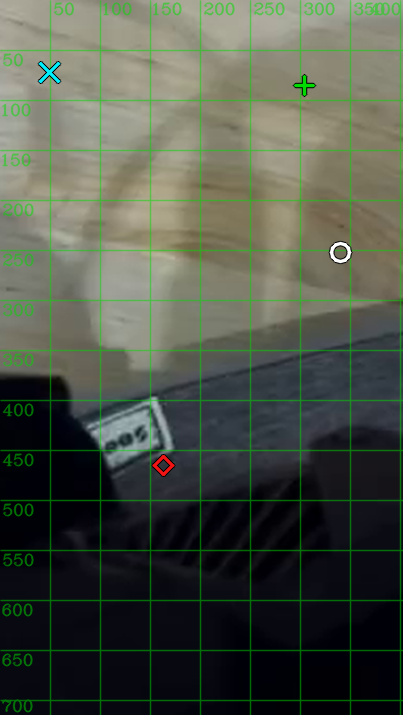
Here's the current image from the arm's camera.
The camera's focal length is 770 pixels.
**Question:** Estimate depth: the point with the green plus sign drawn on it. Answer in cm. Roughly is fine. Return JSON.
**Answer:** {"value_cm": 27}

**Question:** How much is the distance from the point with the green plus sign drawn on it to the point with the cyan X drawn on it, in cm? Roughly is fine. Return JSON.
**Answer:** {"value_cm": 9}

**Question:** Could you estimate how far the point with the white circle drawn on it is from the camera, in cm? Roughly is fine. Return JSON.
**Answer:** {"value_cm": 27}

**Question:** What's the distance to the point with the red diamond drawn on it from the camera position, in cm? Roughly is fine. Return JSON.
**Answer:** {"value_cm": 22}

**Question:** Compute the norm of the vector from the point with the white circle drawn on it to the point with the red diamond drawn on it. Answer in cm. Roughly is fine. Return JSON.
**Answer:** {"value_cm": 11}

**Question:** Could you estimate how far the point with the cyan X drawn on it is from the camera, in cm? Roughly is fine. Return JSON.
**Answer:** {"value_cm": 26}

